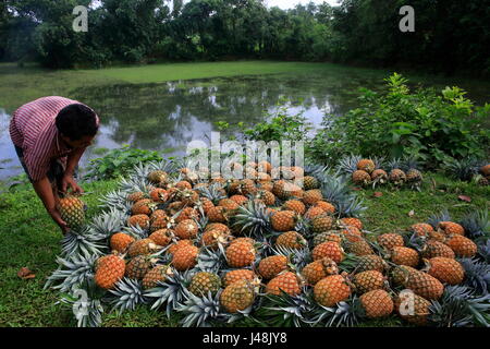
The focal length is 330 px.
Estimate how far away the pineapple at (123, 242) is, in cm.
253.9
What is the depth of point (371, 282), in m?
2.021
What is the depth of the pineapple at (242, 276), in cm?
214.8
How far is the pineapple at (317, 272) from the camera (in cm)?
209.6
